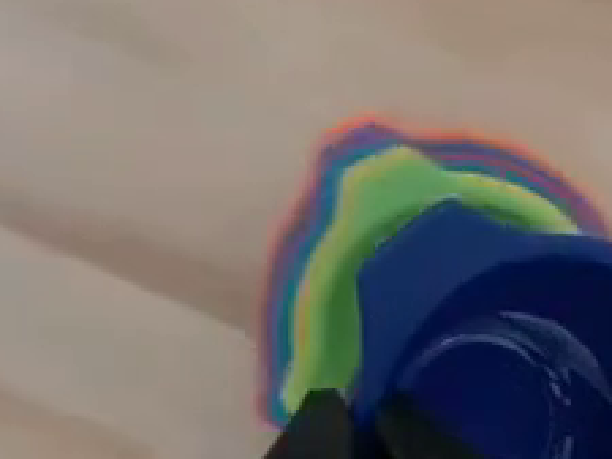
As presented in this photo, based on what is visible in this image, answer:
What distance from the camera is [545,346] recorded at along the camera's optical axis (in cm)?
13.3

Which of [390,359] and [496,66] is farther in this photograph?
[496,66]

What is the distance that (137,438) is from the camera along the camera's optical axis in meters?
0.263

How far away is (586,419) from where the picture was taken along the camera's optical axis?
132mm

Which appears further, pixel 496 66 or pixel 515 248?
pixel 496 66

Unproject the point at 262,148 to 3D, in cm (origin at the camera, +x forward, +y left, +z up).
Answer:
(25.5, 1.3, 2.3)

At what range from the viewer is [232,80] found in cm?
25.6

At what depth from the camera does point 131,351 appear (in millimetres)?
263

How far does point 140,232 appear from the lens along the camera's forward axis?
261mm

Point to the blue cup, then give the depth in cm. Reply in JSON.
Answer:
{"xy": [575, 419], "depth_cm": 13.4}

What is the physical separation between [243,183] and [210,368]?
0.181ft

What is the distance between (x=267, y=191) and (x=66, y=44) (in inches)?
2.94

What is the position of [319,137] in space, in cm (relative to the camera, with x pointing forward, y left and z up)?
(25.3, -0.4, 2.6)

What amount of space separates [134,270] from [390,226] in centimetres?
10.6

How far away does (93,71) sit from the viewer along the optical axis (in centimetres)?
26.2

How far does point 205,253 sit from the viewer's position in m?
0.259

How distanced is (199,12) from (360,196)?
0.327 feet

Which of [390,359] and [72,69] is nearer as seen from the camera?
[390,359]
